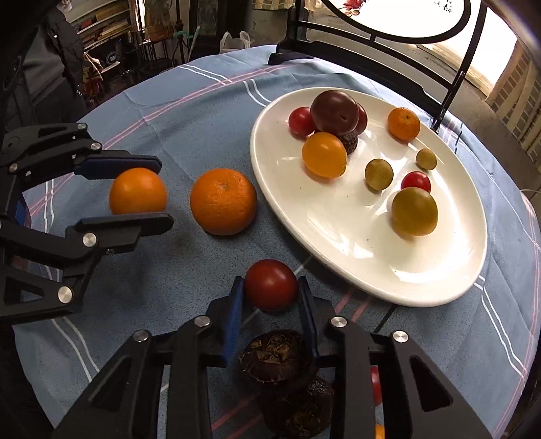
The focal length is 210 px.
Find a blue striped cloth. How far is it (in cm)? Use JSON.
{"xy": [194, 114], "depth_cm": 20.1}
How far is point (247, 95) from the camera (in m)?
0.234
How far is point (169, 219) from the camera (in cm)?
10.2
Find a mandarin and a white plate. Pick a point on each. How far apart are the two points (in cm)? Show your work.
Mandarin: at (222, 197), depth: about 11.9 cm
White plate: at (337, 218), depth: about 15.0 cm
Gap across the image: about 7.8 cm
Depth gap = 15.0 - 11.9 = 3.1 cm
Straight-line distance = sqrt(gap across the image^2 + depth gap^2) = sqrt(7.8^2 + 3.1^2) = 8.4 cm
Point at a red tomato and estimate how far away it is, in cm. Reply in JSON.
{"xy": [416, 179], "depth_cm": 14.6}
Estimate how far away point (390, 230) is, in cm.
14.8
